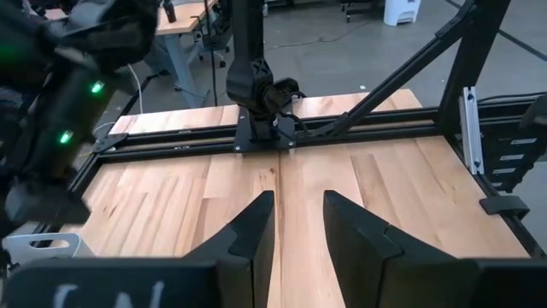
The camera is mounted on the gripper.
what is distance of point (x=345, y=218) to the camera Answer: Approx. 0.081 m
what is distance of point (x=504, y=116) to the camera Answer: Approx. 0.555 m
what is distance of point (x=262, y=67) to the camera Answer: Approx. 0.483 m
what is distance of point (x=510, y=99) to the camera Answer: Approx. 0.588 m
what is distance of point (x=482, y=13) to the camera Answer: Approx. 0.402 m
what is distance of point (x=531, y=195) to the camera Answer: Approx. 1.274 m
